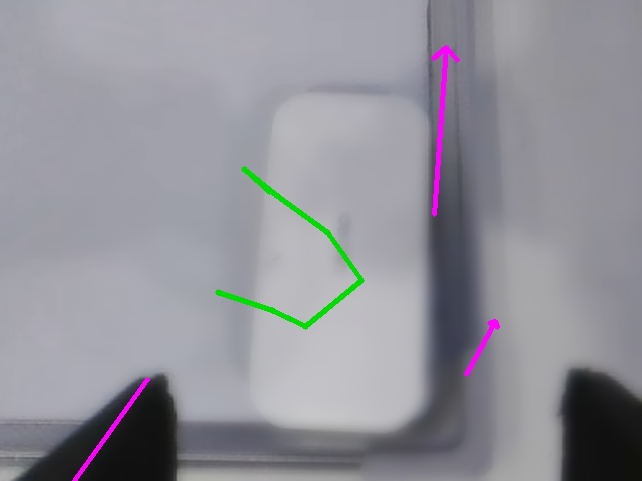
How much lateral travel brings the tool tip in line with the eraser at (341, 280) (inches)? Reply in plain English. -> To line the gripper up with the eraser at (341, 280), it needs to move 0.2in to the left.
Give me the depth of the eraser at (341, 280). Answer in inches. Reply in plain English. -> The eraser at (341, 280) lies at roughly 10.9in from the camera.
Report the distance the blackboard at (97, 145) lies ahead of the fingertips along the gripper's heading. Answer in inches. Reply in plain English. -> Along the gripper's pointing direction, the blackboard at (97, 145) lies ahead of the fingertips by 8.9in.
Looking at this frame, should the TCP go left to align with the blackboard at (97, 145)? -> yes
